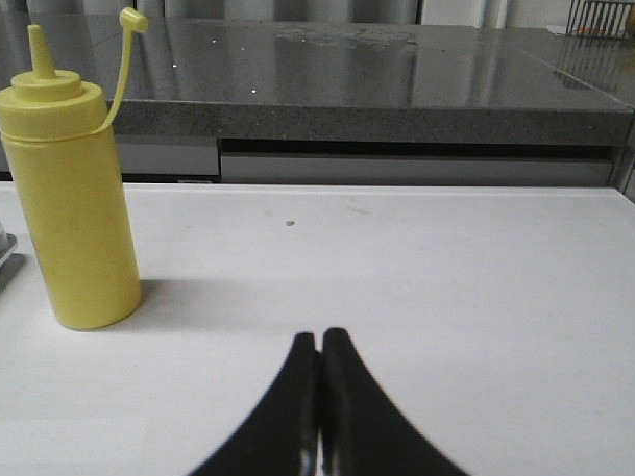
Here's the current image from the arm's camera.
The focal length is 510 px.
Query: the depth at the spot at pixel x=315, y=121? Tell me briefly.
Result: Around 55 cm.
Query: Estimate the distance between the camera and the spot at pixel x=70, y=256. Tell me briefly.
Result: Roughly 34 cm from the viewpoint.
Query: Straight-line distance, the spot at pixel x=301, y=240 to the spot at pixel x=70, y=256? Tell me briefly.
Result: Looks like 21 cm.
